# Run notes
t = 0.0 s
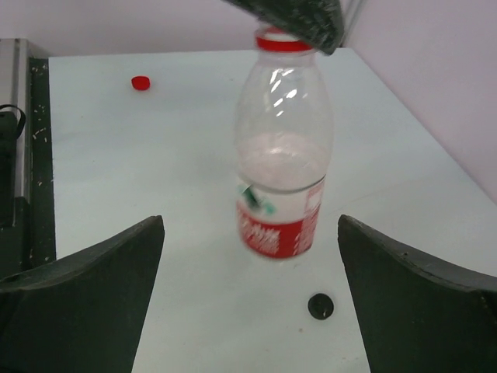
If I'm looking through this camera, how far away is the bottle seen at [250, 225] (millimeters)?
approx. 199mm

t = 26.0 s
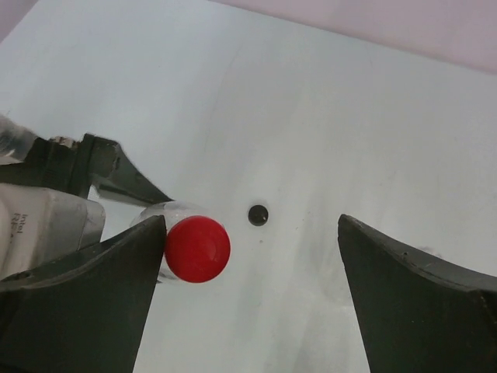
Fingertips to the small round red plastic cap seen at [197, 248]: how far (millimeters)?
approx. 29mm

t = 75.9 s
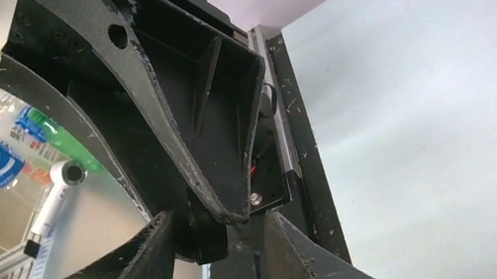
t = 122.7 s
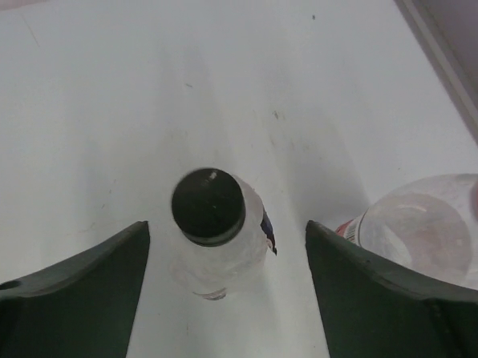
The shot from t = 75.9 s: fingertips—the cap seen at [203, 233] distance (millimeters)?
approx. 8mm

